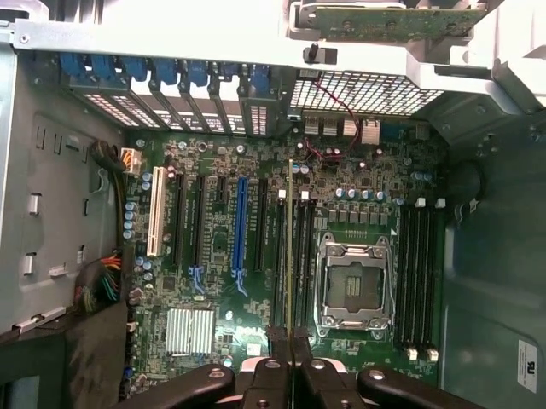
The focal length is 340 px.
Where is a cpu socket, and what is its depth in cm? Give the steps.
Pixel: (353, 290)
Edges: (353, 329), (355, 245)
Size in the image = √((355 - 353)² + (329 - 245)²) = 84 px
Real size ≈ 8.3 cm
Distance from the camera = focal length × real size / size in the image = 340 × 8.3 / 84 = 33.6 cm
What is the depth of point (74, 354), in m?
0.22
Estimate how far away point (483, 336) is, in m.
0.28
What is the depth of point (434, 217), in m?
0.34
